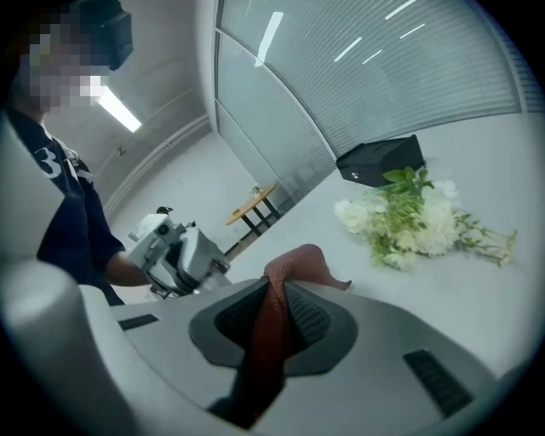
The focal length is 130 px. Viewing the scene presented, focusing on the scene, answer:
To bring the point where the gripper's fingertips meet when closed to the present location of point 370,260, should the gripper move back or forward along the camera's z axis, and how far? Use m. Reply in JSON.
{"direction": "forward", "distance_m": 0.054}

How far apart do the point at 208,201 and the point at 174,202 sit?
77.2cm

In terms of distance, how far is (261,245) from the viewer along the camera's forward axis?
45.3 cm

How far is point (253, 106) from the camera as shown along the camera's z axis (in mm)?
1120

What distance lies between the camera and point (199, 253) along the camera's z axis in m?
0.120

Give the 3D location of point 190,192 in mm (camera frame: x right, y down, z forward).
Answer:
(-1888, -537, 2509)

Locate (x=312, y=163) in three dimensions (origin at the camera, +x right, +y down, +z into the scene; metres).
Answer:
(0.341, -0.496, 1.125)

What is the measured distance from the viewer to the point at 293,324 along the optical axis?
0.084 metres

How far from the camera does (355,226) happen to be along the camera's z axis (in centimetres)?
14.8

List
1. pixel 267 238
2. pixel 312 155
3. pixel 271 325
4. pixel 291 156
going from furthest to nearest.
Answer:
pixel 291 156 → pixel 312 155 → pixel 267 238 → pixel 271 325

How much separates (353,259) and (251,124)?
5.777 feet

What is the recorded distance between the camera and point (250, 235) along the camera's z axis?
2903mm

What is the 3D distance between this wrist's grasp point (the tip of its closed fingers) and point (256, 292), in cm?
2.2

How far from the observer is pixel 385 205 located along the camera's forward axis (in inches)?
4.84

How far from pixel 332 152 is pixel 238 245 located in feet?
8.497

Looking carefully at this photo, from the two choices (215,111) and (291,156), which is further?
(215,111)

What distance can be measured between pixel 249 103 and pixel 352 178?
55.60 inches

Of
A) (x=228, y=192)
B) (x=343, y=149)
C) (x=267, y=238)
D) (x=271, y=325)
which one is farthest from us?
(x=228, y=192)

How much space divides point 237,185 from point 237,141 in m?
0.955

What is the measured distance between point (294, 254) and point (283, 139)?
1.348 m

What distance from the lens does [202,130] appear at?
97.10 inches

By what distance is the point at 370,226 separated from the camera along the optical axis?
5.46 inches

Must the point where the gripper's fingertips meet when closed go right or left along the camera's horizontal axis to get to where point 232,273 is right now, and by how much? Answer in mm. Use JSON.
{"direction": "left", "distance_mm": 145}

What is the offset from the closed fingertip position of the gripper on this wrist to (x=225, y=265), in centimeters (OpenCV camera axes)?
(-6.9, 2.0, 7.2)

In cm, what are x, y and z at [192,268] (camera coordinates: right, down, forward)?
(-7.6, 4.7, 10.0)

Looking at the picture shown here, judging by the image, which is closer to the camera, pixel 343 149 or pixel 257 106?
pixel 343 149

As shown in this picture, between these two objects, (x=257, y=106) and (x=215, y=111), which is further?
(x=215, y=111)
